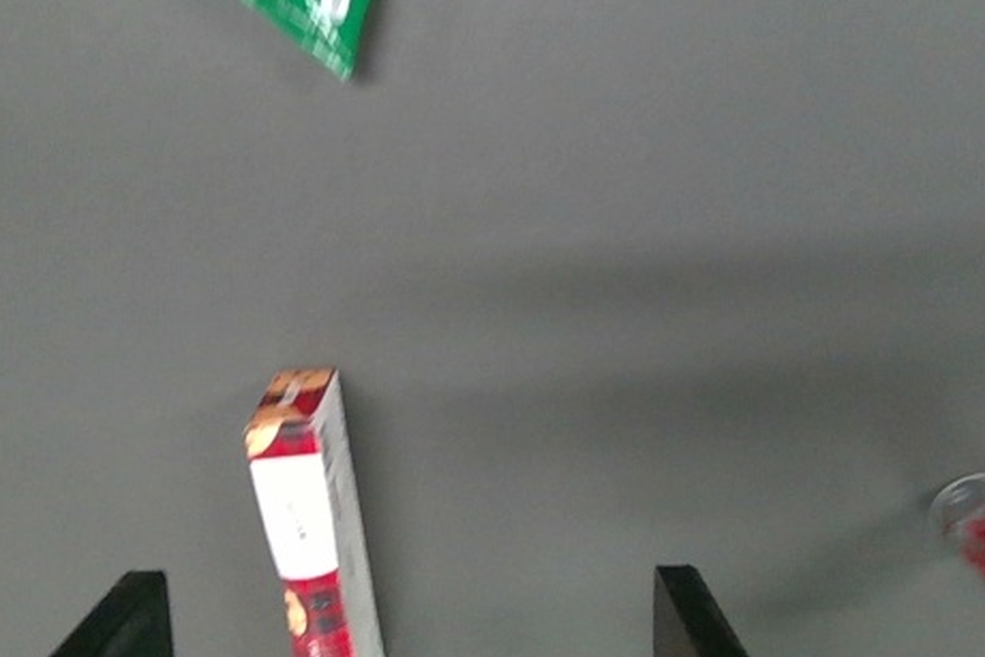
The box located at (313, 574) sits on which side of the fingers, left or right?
left

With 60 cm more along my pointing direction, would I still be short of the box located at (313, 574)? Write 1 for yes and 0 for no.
0

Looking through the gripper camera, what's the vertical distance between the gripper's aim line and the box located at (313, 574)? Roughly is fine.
16 cm down

